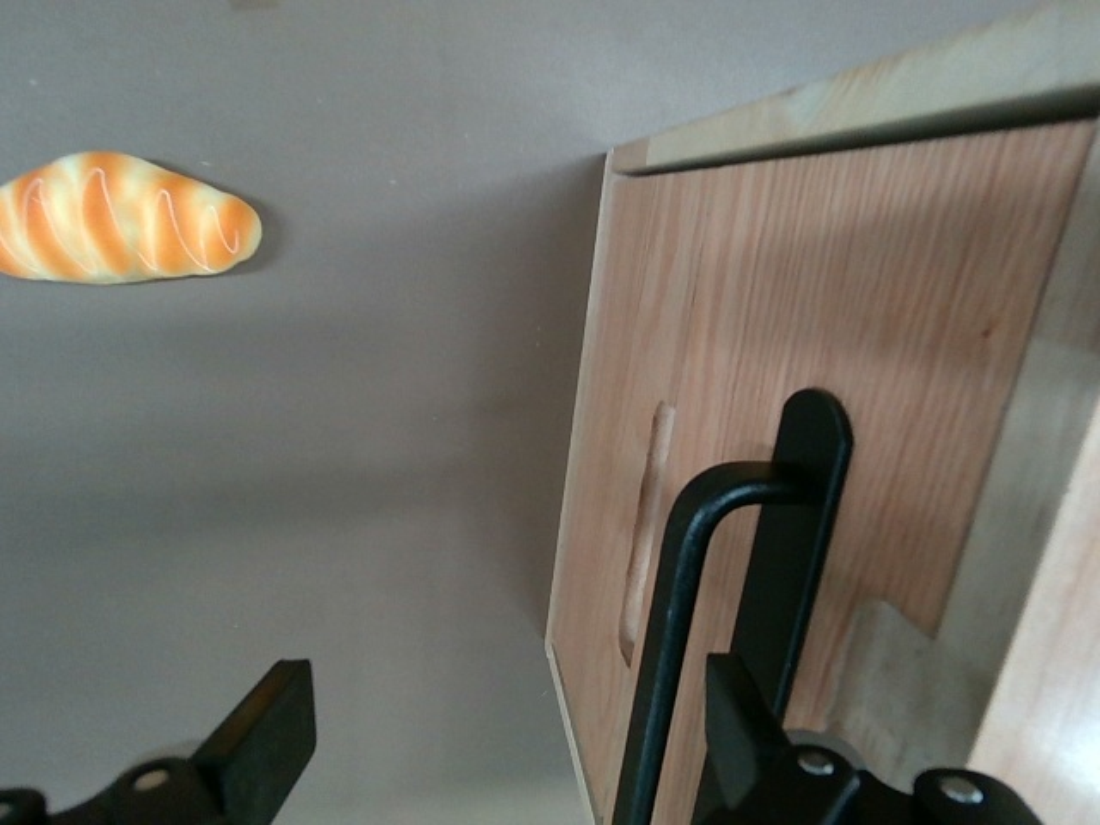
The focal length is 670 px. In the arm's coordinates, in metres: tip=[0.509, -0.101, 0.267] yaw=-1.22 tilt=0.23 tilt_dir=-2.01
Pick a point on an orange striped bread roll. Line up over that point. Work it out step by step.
Orange striped bread roll: at (97, 215)
Where the gripper would land: (460, 370)
Offset right in the image ≈ -0.171 m
Offset up in the image ≈ 0.095 m
Image right, in the arm's axes = (cos(yaw), sin(yaw)) = (cos(-1.22), sin(-1.22)) = (0.344, -0.939)
Image up, in the arm's axes = (-sin(yaw), cos(yaw)) = (0.939, 0.344)
Move = offset right · image right + offset up · image up = -0.171 · (0.344, -0.939) + 0.095 · (0.939, 0.344) = (0.030, 0.193) m
New position = tip + move = (0.509, -0.101) + (0.030, 0.193) = (0.539, 0.092) m
Distance to move = √(0.030² + 0.193²) = 0.195 m
Lined up already (within 0.02 m)? 0.195 ≥ 0.02, so no
